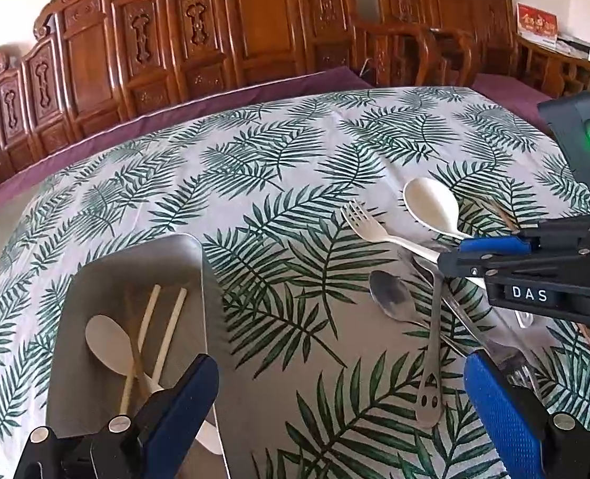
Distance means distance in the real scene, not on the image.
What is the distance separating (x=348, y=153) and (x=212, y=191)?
0.564 feet

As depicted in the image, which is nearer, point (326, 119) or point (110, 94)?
point (326, 119)

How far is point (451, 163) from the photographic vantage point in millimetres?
361

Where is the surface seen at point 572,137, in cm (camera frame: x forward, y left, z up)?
(9.2, -11.1, 4.6)

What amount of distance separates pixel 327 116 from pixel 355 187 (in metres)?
0.21

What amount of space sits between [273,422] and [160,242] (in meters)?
0.15

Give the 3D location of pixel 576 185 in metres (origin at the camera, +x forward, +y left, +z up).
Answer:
(0.313, -0.374, 0.085)

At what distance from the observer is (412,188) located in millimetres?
289

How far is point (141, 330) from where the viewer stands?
0.728 feet

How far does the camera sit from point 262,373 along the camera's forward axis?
7.86 inches

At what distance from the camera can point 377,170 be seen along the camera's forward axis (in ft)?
1.19

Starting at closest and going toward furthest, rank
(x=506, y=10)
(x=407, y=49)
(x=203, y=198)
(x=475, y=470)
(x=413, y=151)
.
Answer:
1. (x=475, y=470)
2. (x=203, y=198)
3. (x=413, y=151)
4. (x=407, y=49)
5. (x=506, y=10)

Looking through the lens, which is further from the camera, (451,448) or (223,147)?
(223,147)

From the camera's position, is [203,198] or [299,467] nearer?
[299,467]

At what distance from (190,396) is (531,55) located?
163.5 centimetres

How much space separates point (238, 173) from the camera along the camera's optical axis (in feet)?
1.29

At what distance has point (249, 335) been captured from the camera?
0.22 metres

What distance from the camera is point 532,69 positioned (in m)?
1.01

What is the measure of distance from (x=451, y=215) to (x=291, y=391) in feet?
0.68

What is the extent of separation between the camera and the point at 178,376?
0.20 meters

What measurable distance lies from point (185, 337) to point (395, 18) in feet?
4.39

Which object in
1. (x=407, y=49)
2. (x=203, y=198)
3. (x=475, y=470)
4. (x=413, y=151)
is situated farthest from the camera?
(x=407, y=49)

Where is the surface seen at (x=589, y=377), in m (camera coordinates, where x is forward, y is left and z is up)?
(0.145, -0.210, -0.098)
